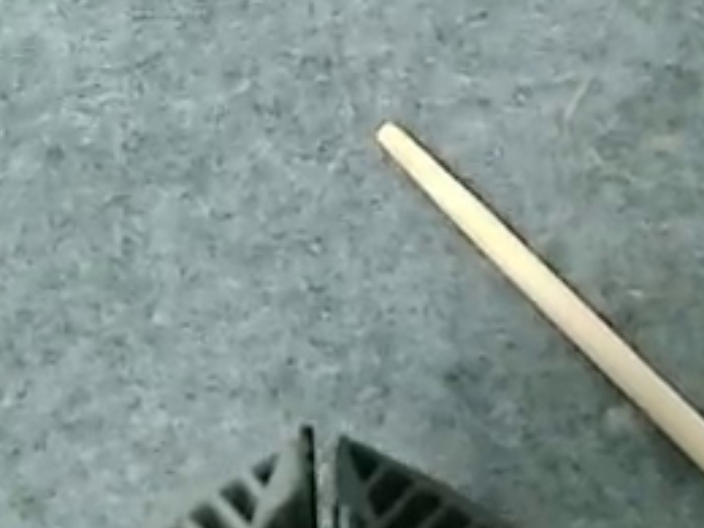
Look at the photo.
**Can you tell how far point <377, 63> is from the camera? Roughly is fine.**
Depth: 202 mm.

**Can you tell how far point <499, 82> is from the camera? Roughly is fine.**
Depth: 199 mm.

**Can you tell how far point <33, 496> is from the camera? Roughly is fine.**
Depth: 188 mm.

